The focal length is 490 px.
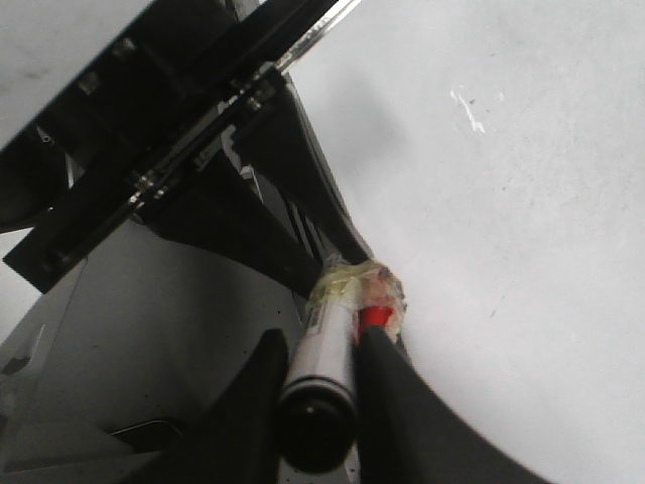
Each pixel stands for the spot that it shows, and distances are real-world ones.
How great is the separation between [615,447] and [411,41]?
208mm

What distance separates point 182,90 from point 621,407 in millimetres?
179

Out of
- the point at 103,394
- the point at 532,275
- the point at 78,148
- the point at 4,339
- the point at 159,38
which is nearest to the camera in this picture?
the point at 159,38

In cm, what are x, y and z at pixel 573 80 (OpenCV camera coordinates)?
(10.3, -6.3, 20.8)

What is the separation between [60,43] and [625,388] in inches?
7.74

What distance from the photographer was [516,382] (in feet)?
0.656

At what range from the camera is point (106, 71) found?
0.132 m

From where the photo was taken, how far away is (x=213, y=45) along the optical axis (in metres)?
0.130

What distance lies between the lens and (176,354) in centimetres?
113.1

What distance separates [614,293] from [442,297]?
6.8 centimetres

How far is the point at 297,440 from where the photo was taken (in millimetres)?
89

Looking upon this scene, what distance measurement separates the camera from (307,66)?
318mm

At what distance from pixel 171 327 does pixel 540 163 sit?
1087mm

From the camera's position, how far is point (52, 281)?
15.4 cm

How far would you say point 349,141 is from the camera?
282 mm

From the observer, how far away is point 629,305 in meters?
0.180

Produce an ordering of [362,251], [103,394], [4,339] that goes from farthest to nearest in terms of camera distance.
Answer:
[103,394] → [4,339] → [362,251]

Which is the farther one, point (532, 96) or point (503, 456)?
point (532, 96)

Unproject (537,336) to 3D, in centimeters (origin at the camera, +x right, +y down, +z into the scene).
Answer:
(8.4, 4.2, 19.8)

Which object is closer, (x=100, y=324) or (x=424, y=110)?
(x=424, y=110)

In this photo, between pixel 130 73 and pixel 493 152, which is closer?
pixel 130 73

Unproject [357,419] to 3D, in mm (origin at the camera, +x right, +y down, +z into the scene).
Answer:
(6, 35, 91)

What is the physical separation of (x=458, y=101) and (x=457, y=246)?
7.2cm
